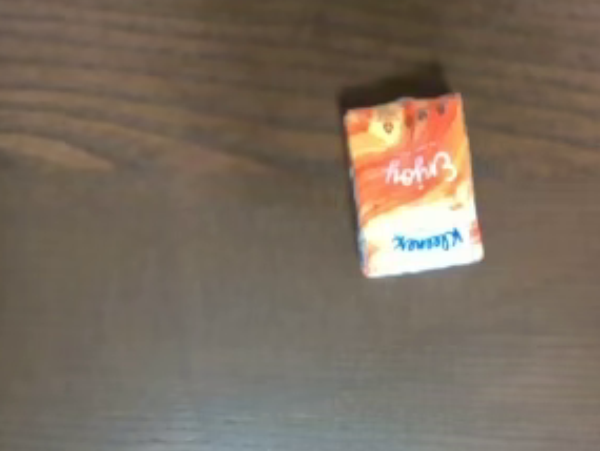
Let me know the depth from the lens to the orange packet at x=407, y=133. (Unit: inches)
11.6 inches
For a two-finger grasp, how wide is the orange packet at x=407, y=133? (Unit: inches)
1.9 inches
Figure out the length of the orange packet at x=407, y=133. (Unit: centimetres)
7.5 centimetres
